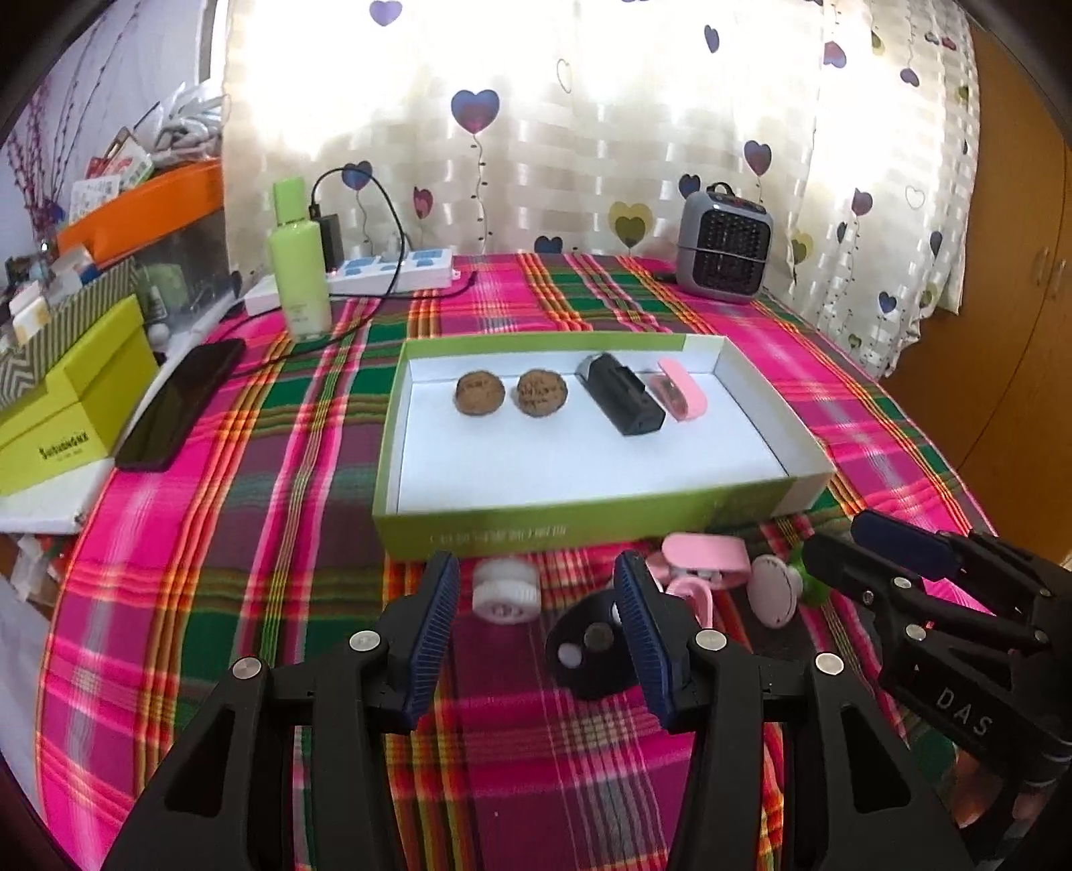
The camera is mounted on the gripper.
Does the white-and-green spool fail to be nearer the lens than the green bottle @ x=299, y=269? no
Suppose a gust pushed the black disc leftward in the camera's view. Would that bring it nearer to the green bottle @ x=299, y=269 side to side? yes
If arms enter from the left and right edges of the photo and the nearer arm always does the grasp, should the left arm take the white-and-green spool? no
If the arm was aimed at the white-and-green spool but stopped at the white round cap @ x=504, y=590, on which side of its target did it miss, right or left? left
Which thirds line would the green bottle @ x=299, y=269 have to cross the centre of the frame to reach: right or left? right
